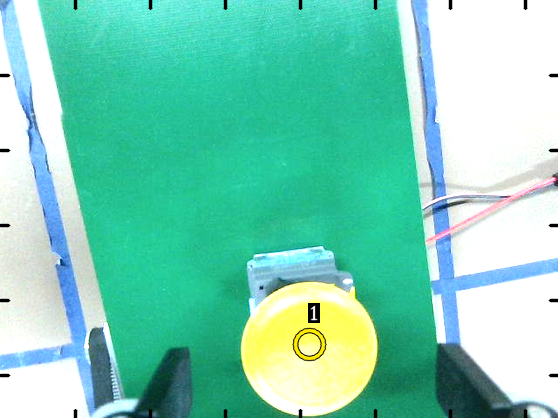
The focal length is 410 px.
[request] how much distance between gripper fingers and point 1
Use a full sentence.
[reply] Point 1 lies roughly 20 mm from the fingertips.
